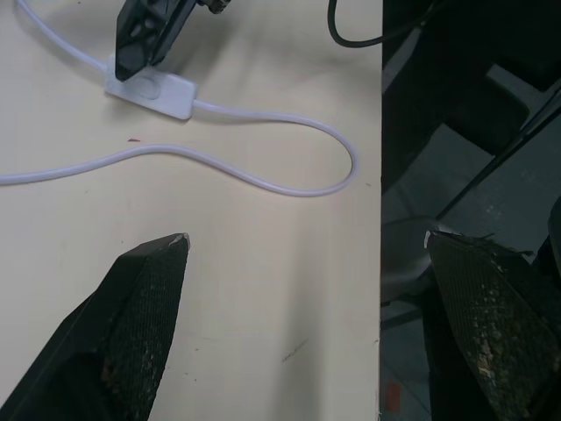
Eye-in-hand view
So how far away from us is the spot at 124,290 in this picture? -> 6.6 centimeters or so.
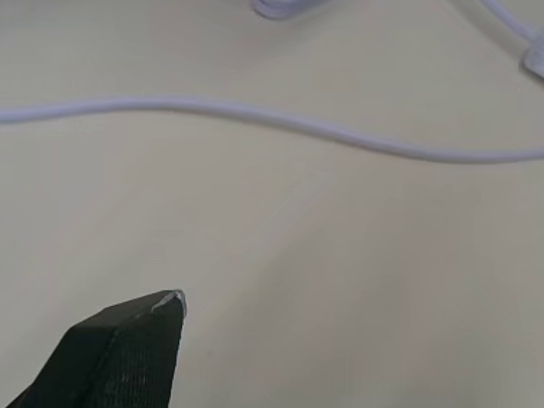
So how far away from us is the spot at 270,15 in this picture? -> 28.3 centimeters or so.
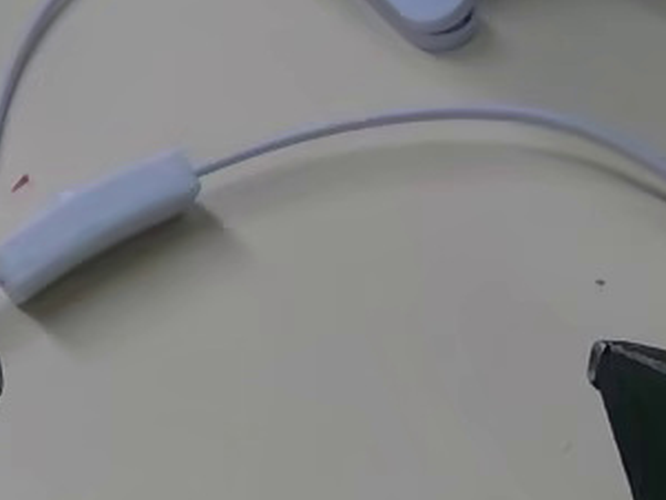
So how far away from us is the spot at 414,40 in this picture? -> 28.3 centimeters or so.
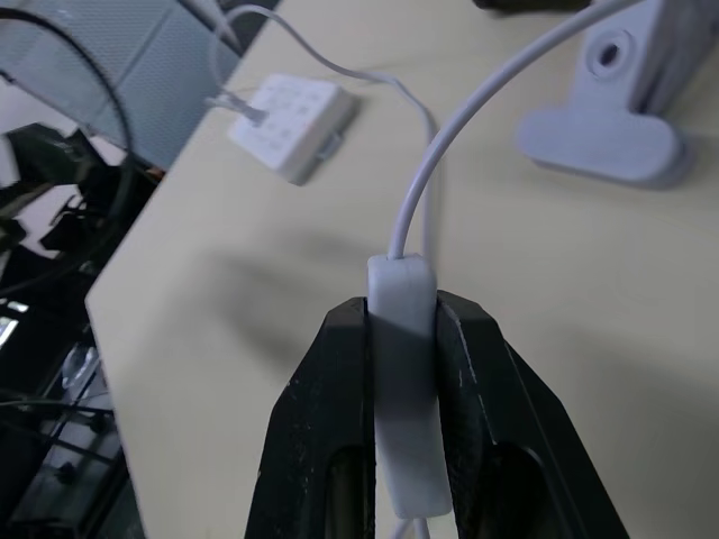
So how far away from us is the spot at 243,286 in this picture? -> 36.2 centimeters or so.
